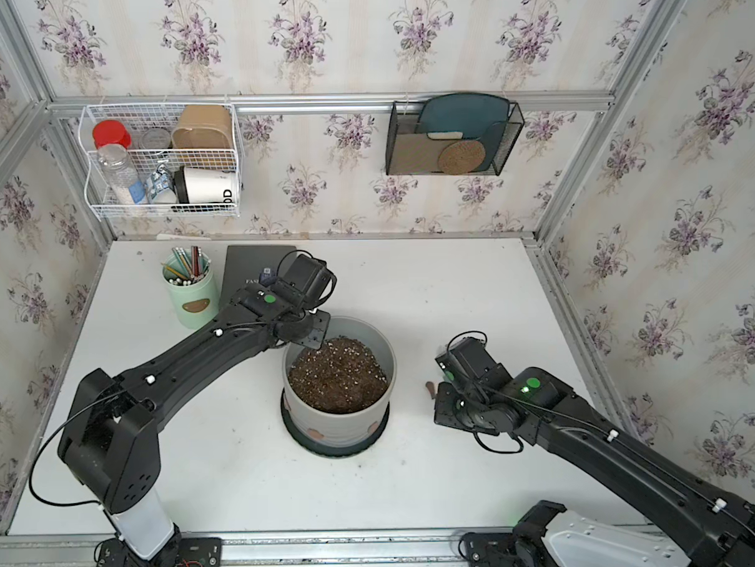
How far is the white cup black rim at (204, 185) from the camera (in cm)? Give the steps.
Real size ≈ 12.5 cm
Endpoints: (172, 185), (235, 185)
Size in the image = 235 − 172 = 63 px
Focal length ≈ 460 px
Depth = focal length × real size / size in the image = 460 × 12.5 / 63 = 91.3 cm
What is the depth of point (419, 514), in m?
0.81
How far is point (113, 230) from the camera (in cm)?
124.0
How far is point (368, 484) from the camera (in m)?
0.83
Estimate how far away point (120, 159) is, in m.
0.86
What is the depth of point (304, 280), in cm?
64.9
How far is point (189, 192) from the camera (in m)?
0.94
